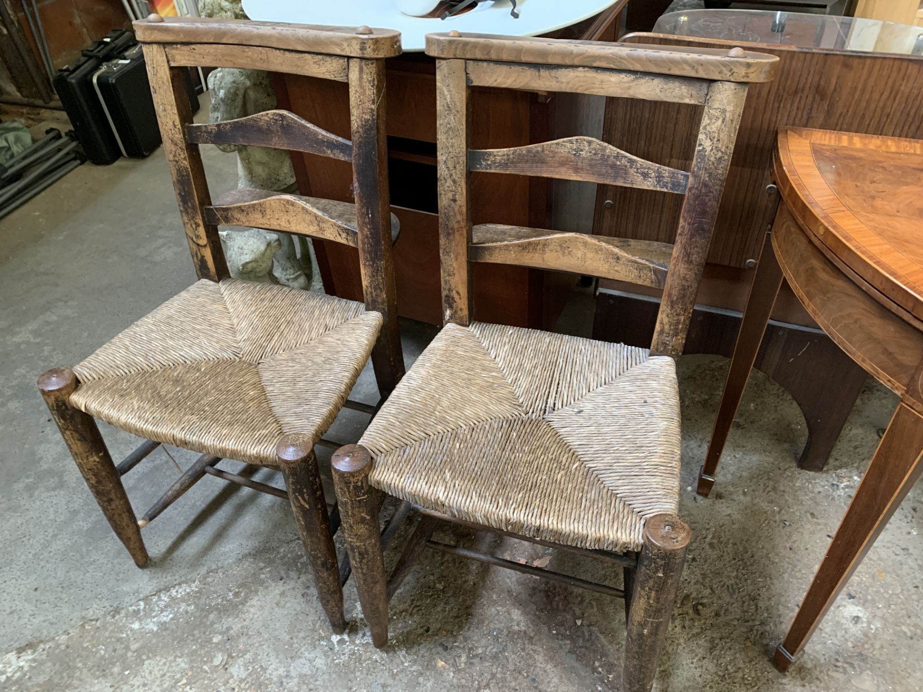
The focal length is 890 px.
The real-world length of the wooden chair at [232, 324] comes to approximately 0.79 m.
The real-world length of the woven rush seating at [534, 436] comes to approximately 0.39 m.
The real-world length of the horizontal chair rail at [606, 56] comes to approximately 0.42 m.
The real-world length of the worn wooden frame at [260, 213] comes to approximately 0.78 m.
For the wooden chair at [232, 324], the width is 0.50 m.
Of the worn wooden frame at [260, 213] and the horizontal chair rail at [606, 56], the camera is closer to the horizontal chair rail.
